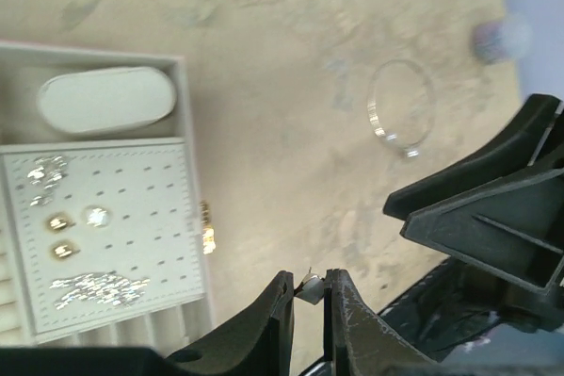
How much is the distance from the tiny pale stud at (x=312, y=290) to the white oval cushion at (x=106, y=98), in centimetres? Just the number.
18.0
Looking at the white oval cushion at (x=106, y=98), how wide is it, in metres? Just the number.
0.035
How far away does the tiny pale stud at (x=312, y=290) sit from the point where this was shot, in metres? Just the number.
0.137
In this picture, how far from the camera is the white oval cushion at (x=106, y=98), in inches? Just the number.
9.1
